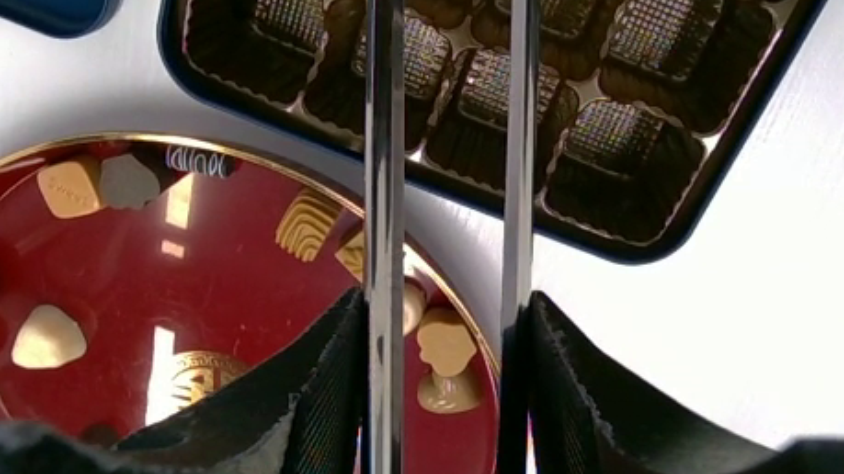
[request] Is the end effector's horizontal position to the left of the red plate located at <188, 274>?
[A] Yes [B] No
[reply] B
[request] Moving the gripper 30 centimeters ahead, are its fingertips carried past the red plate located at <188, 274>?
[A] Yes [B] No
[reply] A
